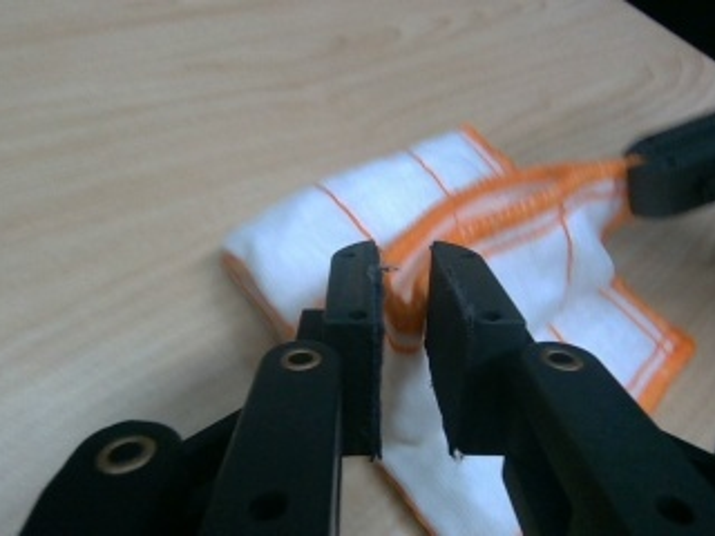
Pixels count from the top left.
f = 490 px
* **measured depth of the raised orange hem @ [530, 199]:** 14 centimeters
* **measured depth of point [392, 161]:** 19 centimeters
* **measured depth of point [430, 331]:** 10 centimeters
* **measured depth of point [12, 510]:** 12 centimeters
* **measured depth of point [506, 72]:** 31 centimeters
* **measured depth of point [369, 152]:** 23 centimeters
